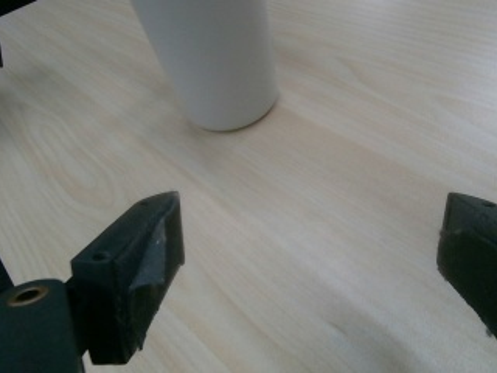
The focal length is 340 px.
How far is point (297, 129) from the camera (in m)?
0.221
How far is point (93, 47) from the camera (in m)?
0.337
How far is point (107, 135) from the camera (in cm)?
24.7
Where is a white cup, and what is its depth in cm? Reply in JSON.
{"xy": [207, 34], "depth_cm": 17.9}
